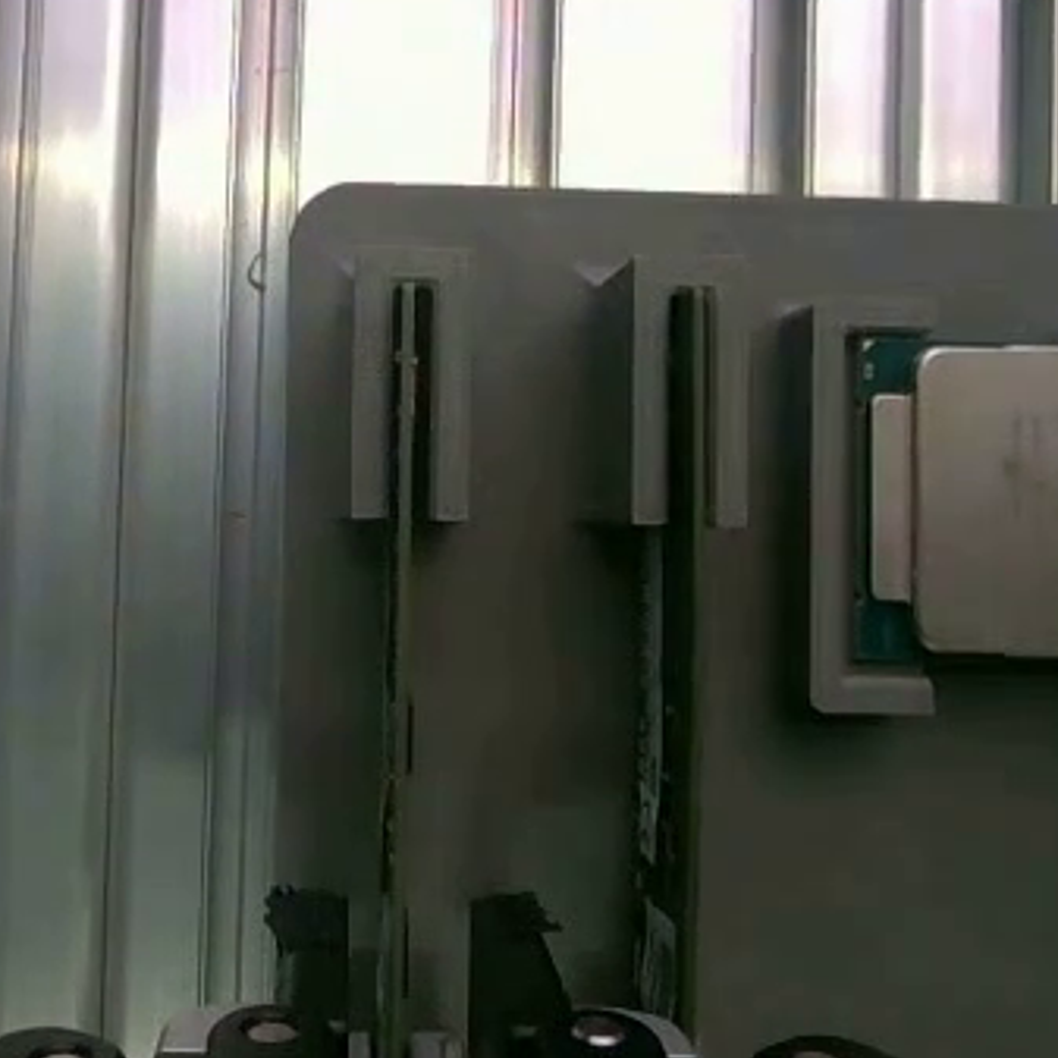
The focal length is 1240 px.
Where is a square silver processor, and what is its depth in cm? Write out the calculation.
Pixel: (1047, 447)
Edge pixels: (1046, 349), (1053, 657)
Size in the image = √((1053 - 1046)² + (657 - 349)²) = 308 px
Real size ≈ 4.2 cm
Depth = focal length · real size / size in the image = 1240 · 4.2 / 308 = 16.9 cm
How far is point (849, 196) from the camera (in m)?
0.192
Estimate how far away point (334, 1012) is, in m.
0.111
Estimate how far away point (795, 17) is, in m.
0.196
